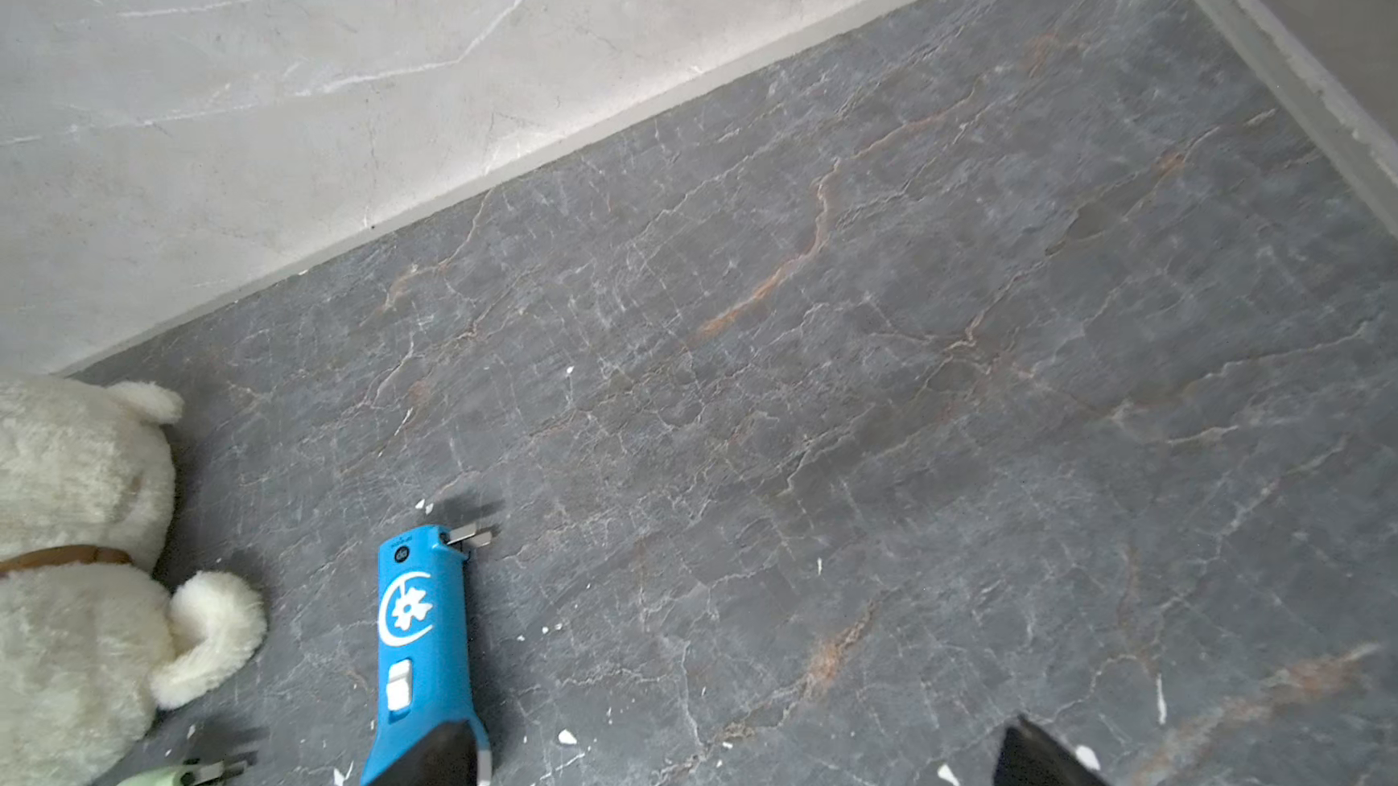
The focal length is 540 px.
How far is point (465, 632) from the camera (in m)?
0.272
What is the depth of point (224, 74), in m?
0.324
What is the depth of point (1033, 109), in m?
0.284
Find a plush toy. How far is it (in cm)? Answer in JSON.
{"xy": [115, 649], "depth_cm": 26.4}
